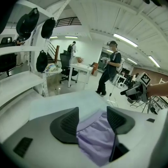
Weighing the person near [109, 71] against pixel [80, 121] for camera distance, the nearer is pixel [80, 121].
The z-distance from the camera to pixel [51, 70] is 0.8 meters.
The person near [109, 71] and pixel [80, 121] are 1.2 meters apart.
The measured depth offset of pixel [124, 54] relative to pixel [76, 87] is 1.5 meters.
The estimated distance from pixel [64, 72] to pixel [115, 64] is 1.5 meters.
